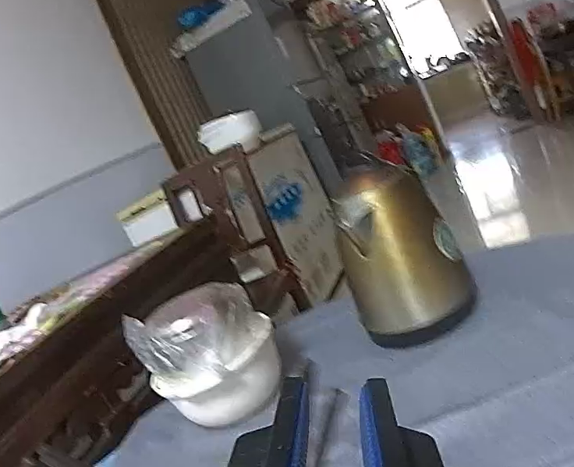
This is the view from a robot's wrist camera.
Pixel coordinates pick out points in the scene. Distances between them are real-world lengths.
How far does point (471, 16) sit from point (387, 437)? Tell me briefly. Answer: Just about 4.58 metres.
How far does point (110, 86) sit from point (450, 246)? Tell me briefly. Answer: Just about 2.53 metres.
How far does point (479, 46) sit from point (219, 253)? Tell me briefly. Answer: Just about 3.86 metres.
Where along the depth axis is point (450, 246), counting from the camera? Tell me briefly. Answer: 0.58 metres or so.
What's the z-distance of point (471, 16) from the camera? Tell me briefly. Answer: 3.85 metres.
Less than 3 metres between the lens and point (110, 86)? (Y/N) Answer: Y
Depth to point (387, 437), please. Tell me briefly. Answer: Close to 0.09 metres.
